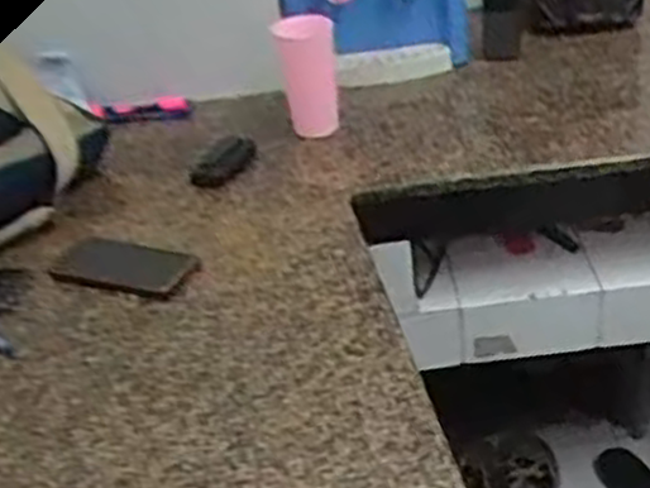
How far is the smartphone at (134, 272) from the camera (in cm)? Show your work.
Edge pixels: (60, 255), (188, 279)
Actual size across the view ≈ 15.0 cm
Apparent size = √((188 - 60)² + (279 - 255)²) = 130 px
Focal length ≈ 980 px
Depth = focal length × actual size / apparent size = 980 × 15.0 / 130 = 113.1 cm
